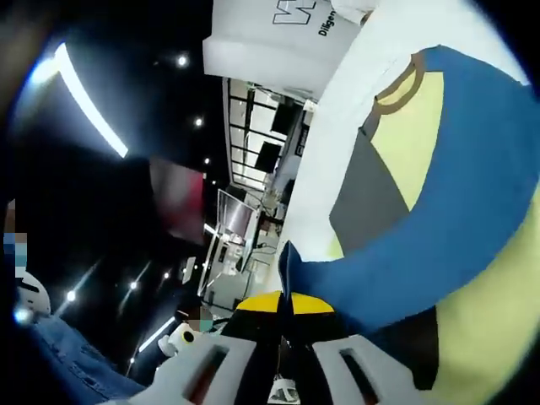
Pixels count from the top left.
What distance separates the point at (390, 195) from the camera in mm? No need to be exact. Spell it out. one hundred eighty-five millimetres
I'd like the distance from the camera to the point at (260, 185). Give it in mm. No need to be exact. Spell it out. six thousand thirty-six millimetres
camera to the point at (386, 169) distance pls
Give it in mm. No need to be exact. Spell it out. two hundred five millimetres
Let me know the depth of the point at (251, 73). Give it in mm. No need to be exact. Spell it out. two thousand ninety-one millimetres
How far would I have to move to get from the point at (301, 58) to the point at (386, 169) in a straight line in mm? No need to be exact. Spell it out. two thousand five hundred sixty-nine millimetres
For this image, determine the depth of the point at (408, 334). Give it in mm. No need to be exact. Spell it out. eighty-eight millimetres
